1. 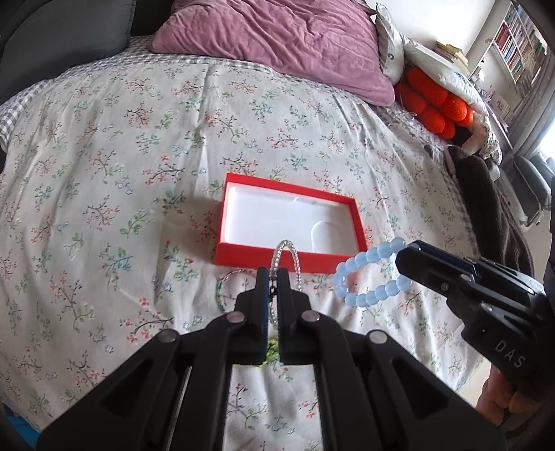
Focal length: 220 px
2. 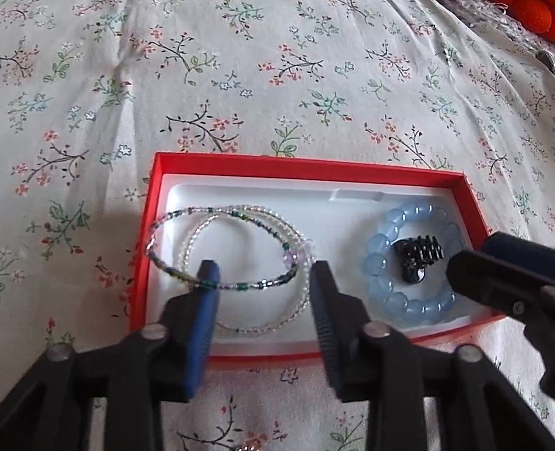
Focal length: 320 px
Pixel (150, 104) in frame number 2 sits 0.210 metres from the camera.
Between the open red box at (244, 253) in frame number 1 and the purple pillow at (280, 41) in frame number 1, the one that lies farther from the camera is the purple pillow.
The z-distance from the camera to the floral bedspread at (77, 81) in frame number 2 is 0.211 metres.
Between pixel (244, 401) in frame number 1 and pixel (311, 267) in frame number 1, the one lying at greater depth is pixel (311, 267) in frame number 1.
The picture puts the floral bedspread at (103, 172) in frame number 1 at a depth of 0.233 metres.
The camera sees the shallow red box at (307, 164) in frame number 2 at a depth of 0.155 metres.
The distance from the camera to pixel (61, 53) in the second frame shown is 0.209 metres.
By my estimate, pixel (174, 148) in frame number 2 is 0.201 metres from the camera.
